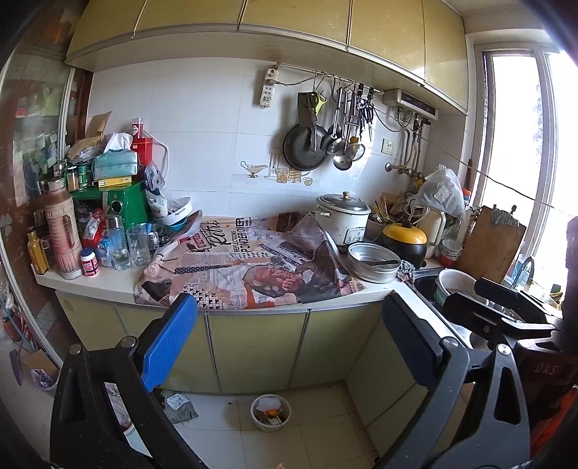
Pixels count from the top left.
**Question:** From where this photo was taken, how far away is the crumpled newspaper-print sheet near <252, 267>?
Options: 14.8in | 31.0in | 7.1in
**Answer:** 31.0in

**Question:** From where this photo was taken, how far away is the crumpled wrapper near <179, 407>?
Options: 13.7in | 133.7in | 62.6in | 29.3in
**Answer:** 29.3in

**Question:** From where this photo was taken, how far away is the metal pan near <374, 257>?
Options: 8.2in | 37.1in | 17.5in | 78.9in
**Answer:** 37.1in

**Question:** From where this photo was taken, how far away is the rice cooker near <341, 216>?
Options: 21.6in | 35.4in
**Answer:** 35.4in

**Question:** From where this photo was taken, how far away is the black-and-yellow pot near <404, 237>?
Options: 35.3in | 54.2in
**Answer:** 35.3in

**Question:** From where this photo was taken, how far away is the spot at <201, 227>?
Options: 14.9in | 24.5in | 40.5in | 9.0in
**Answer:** 40.5in

